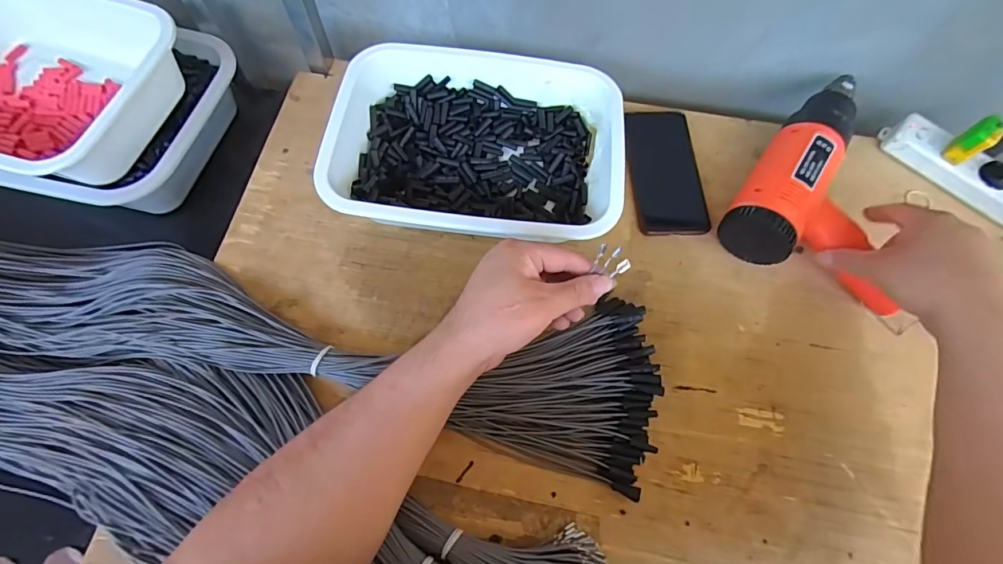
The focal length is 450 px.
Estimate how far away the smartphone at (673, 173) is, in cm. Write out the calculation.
Edge pixels: (653, 111), (676, 235)
Actual size parallel to the image plane: about 14.6 cm
Apparent size = sqrt((676 - 653)^2 + (235 - 111)^2) = 126 px
Depth = focal length * actual size / apparent size = 450 * 14.6 / 126 = 52.1 cm
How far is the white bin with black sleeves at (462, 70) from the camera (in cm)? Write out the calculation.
Edge pixels: (325, 127), (625, 160)
Actual size parallel to the image plane: about 32.6 cm
Apparent size = sqrt((625 - 325)^2 + (160 - 127)^2) = 302 px
Depth = focal length * actual size / apparent size = 450 * 32.6 / 302 = 48.6 cm
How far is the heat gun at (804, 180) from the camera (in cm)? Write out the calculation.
Edge pixels: (852, 75), (852, 295)
Actual size parallel to the image plane: about 23.4 cm
Apparent size = 295 - 75 = 220 px
Depth = focal length * actual size / apparent size = 450 * 23.4 / 220 = 47.9 cm
